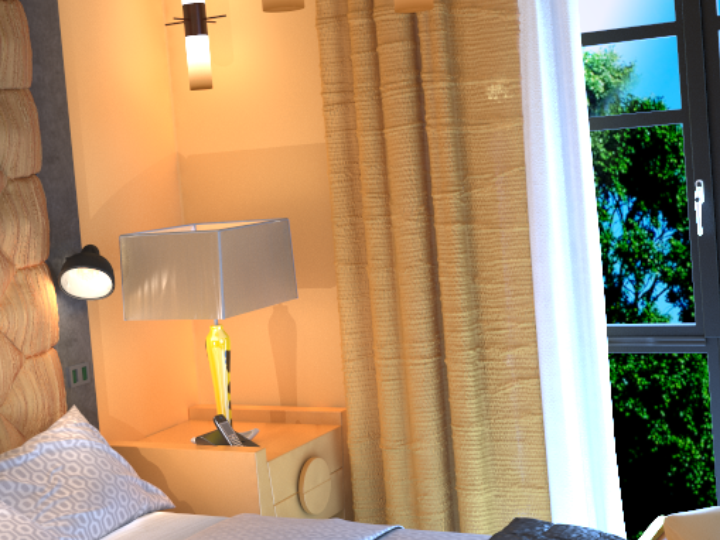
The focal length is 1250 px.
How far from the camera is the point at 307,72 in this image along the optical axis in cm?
468

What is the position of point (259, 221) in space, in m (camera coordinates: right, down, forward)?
(-0.37, -0.18, 4.59)

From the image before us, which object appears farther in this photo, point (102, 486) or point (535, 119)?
point (535, 119)

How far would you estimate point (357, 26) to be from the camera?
14.2 ft

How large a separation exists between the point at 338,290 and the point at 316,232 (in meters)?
0.34

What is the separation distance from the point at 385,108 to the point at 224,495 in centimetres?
143

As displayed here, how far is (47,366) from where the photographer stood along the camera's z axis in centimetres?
414

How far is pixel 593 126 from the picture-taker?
14.7 ft

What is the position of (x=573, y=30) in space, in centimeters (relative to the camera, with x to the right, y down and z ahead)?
(70, -79, 412)

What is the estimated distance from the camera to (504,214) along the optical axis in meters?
4.24

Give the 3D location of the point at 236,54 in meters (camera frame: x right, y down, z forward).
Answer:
(-0.48, -0.83, 4.81)

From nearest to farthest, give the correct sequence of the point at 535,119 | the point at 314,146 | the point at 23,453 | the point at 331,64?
the point at 23,453 < the point at 535,119 < the point at 331,64 < the point at 314,146

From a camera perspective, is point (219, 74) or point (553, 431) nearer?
point (553, 431)

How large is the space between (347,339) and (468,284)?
504mm

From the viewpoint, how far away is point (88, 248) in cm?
425

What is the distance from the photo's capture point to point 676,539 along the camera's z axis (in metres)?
3.15

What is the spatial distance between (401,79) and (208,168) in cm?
102

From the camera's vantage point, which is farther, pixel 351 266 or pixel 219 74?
pixel 219 74

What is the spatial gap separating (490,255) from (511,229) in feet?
0.39

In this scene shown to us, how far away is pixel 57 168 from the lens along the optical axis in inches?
168

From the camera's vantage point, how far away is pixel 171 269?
4222mm

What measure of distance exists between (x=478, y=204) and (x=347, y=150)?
525 millimetres

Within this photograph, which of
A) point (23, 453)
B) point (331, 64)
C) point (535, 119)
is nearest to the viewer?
point (23, 453)
